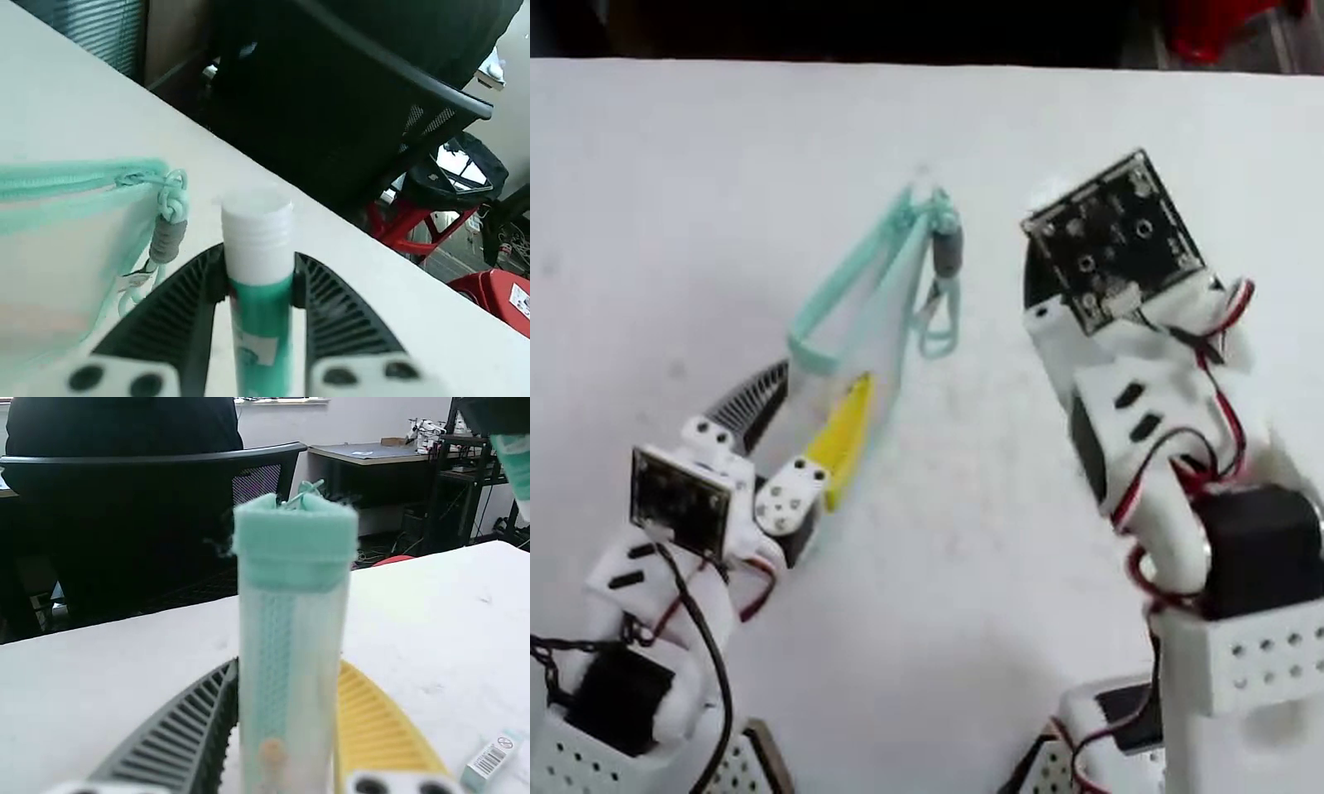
spatial distance the glue stick at <258, 285> to the point at <145, 72>	1.458 m
the glue stick at <258, 285> depth (from camera)	0.123 m
the point at <239, 95>/the point at <462, 206> closer to camera	The point at <239, 95>
the point at <145, 72> camera distance	1.405 m
